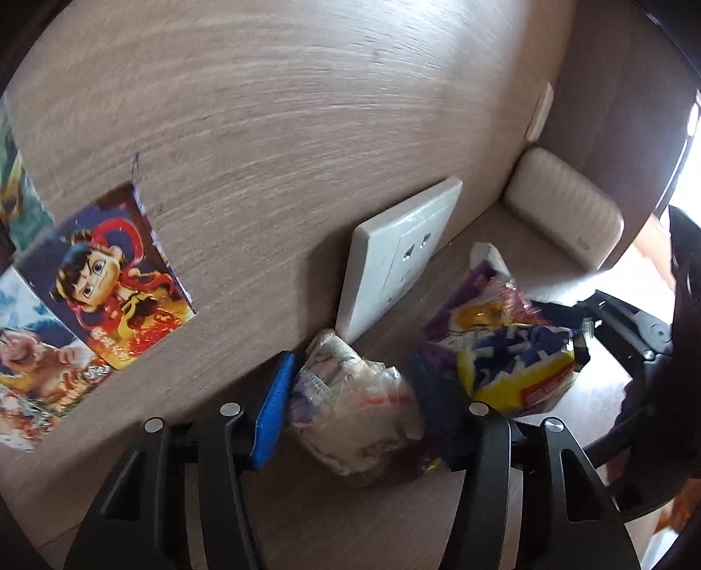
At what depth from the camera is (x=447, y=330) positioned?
0.14 m

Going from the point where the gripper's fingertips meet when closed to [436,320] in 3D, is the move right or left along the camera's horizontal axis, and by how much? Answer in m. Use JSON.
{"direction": "right", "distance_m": 0.050}

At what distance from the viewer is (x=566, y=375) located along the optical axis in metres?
0.08

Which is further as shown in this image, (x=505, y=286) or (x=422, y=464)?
(x=505, y=286)

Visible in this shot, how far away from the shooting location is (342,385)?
0.342 feet

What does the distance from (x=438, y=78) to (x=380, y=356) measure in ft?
0.47

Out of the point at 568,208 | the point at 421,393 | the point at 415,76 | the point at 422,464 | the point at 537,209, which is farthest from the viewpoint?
the point at 537,209

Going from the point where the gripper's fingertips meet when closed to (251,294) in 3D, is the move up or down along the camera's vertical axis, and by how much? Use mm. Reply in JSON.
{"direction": "up", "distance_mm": 34}

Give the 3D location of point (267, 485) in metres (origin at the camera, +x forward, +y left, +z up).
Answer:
(0.102, 0.040, -0.093)

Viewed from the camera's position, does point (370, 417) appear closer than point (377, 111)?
No

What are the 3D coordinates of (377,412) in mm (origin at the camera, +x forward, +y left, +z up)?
(99, -10, -47)

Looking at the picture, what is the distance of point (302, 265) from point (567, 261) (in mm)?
355

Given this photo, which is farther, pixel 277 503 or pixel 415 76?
pixel 277 503

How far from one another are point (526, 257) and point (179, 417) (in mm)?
327

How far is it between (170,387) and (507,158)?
1.024 ft

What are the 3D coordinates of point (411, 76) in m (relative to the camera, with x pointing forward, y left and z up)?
(0.062, -0.019, 0.067)

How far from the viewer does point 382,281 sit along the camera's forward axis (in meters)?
0.13

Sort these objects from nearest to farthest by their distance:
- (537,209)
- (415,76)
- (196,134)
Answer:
(196,134) → (415,76) → (537,209)

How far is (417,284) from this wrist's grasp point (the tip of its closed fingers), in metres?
0.09

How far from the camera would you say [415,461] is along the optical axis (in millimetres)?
119

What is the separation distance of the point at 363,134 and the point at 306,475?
0.14 metres

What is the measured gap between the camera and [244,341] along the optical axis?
3.61 inches

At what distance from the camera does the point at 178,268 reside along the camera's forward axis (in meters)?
0.05

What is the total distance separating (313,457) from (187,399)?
0.221 ft

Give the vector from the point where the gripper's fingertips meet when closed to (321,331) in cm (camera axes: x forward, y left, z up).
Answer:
(0.3, 1.4, 1.6)

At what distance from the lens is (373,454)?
96 mm

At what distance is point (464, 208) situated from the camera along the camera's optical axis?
204mm
